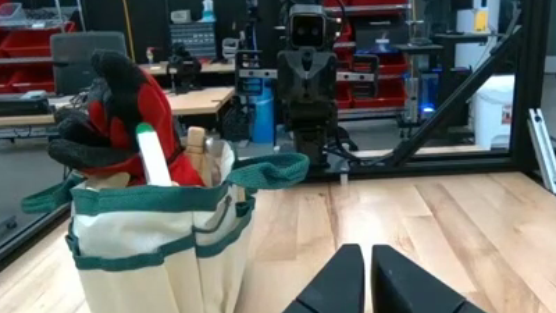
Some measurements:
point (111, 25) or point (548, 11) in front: point (548, 11)
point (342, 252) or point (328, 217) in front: point (342, 252)
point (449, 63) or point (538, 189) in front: point (538, 189)
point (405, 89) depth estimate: 463.2 centimeters
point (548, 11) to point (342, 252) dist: 73.3 centimeters
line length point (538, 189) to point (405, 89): 416.1 centimeters
